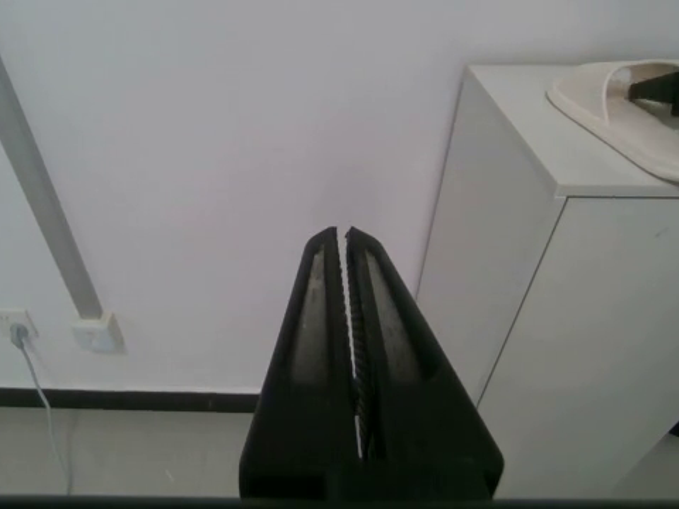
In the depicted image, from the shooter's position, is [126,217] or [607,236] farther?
[126,217]

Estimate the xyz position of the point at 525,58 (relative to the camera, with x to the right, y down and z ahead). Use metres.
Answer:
(0.200, -0.212, 0.521)

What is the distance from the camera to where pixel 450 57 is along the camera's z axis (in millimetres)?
513

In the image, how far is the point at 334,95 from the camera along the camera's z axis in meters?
0.530

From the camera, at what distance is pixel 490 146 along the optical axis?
0.434 m

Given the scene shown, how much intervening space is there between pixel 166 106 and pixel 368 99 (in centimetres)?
23.3

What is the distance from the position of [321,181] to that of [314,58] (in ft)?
0.500

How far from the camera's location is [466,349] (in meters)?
0.509

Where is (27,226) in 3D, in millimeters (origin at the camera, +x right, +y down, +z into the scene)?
(-440, -39, 622)

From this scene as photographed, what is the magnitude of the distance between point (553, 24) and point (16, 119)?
605 millimetres

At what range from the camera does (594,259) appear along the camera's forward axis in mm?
354

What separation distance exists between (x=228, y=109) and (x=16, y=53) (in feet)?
0.767

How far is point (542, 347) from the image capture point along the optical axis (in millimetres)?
422

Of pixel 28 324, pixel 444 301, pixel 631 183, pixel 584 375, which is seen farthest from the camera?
pixel 28 324

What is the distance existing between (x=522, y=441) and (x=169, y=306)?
537 mm

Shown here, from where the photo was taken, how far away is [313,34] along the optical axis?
0.489 metres

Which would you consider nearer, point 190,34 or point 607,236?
point 607,236

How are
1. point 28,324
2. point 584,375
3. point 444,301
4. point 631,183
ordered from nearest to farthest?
point 631,183, point 584,375, point 444,301, point 28,324

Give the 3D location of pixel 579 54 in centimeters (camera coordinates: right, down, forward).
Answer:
(25.7, -21.6, 52.3)

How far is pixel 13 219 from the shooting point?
61.2 centimetres

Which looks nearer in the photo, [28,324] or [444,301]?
[444,301]

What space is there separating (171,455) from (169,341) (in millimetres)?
241

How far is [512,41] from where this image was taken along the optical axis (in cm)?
50.9
